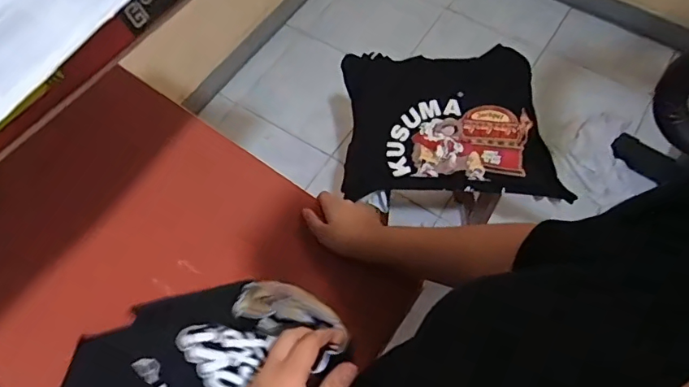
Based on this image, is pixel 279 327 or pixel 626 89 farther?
pixel 626 89

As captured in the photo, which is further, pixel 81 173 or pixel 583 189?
pixel 583 189

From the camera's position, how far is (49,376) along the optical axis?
0.577m

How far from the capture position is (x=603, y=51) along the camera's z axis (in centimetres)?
148.8

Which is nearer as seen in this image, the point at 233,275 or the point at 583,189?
the point at 233,275

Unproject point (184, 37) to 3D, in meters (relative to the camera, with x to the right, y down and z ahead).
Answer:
(-0.536, -0.520, 1.680)

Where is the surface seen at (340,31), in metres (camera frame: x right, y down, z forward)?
(-0.016, -0.585, 1.815)

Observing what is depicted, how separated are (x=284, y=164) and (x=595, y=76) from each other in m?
0.988

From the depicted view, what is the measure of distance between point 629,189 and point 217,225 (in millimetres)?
1178

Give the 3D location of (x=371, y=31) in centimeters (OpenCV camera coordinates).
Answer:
(9.9, -58.7, 182.1)

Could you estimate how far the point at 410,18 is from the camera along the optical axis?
5.818 ft

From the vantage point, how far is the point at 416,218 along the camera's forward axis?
1.448 m

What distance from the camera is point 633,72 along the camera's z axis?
1.465 m

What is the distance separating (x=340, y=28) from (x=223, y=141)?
1237 mm

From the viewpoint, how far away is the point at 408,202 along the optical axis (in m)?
1.452

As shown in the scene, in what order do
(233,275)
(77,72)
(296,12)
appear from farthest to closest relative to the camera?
(296,12), (233,275), (77,72)

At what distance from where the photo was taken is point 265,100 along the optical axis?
5.875ft

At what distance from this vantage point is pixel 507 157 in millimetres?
925

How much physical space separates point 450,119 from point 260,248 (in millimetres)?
499

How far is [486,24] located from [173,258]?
1464 mm

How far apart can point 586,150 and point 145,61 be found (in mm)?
1409

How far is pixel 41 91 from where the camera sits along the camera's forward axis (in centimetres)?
36.7

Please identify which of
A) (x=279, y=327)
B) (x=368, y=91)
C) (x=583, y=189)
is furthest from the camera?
(x=583, y=189)
